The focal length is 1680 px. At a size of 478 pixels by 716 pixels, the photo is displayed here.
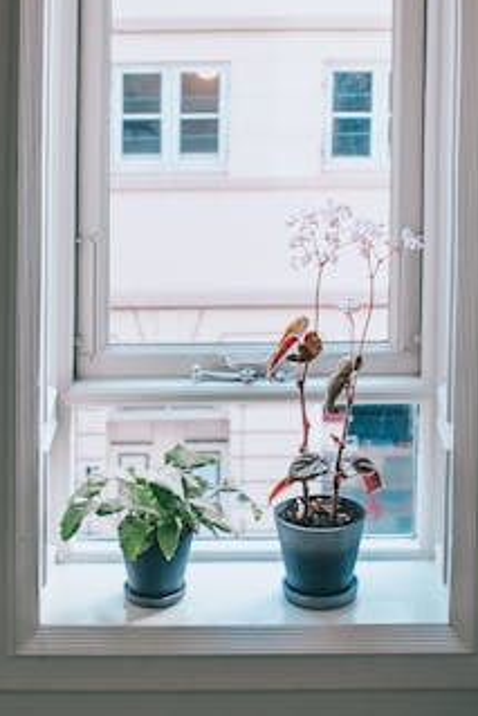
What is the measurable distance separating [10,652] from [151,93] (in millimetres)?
1145

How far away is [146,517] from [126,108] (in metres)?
0.83

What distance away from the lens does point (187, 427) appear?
11.5 feet

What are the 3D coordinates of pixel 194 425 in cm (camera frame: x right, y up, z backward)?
(-9, -14, -351)

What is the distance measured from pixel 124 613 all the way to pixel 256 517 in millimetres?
366

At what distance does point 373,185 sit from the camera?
136 inches

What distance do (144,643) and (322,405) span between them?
633 millimetres

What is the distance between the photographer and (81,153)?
11.2 ft

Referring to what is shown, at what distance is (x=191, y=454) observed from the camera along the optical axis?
133 inches

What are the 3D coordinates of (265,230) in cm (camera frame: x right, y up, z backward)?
(6, 26, -345)

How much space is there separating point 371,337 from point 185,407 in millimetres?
417

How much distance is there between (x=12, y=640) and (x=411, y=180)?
3.99ft

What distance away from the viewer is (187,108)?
3402mm

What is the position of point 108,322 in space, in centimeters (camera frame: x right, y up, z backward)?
(-27, 7, -345)

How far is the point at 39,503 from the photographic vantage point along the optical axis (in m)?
3.18

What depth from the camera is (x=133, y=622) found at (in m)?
3.22

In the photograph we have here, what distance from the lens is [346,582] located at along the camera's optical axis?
331 centimetres

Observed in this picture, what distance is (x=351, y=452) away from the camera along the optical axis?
3.51 m
